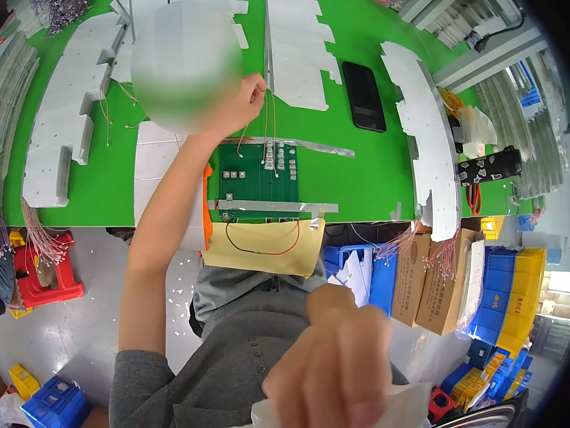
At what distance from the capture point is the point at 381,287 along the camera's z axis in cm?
107.6

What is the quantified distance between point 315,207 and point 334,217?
0.126 feet

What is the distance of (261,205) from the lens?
1.042 feet

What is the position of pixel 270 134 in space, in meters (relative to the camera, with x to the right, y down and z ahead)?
(-0.021, -0.124, 0.329)

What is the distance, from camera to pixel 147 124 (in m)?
0.270

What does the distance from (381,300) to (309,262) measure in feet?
3.103

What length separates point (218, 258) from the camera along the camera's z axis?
35.2 centimetres

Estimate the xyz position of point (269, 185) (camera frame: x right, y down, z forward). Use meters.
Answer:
(-0.023, -0.042, 0.323)

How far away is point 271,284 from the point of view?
0.458 meters

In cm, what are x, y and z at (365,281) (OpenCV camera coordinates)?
(45.8, 37.0, 113.7)

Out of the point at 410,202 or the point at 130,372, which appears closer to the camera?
the point at 130,372

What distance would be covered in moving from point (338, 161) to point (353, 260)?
78.1 cm

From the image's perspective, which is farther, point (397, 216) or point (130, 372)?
point (397, 216)

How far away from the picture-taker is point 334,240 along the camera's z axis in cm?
112.5

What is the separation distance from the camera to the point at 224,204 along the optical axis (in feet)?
1.005

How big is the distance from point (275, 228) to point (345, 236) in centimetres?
89.1

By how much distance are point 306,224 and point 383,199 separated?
0.540 feet

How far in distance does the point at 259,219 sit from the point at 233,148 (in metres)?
0.113

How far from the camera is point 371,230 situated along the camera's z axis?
1224 mm

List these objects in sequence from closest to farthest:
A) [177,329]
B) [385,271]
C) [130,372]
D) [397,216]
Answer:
[130,372], [397,216], [177,329], [385,271]

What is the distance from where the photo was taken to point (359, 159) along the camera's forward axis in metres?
0.373

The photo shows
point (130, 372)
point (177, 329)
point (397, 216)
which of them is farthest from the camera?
point (177, 329)
